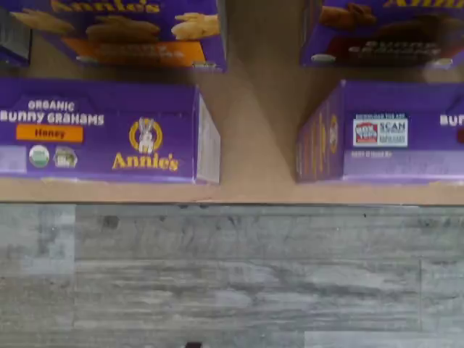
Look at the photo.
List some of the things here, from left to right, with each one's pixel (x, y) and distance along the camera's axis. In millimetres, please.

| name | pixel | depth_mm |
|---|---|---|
| purple cracker box | [15, 36] | 379 |
| purple cracker box | [50, 129] | 209 |
| purple cracker box | [169, 33] | 310 |
| purple cracker box | [363, 132] | 205 |
| purple cracker box | [365, 32] | 315 |

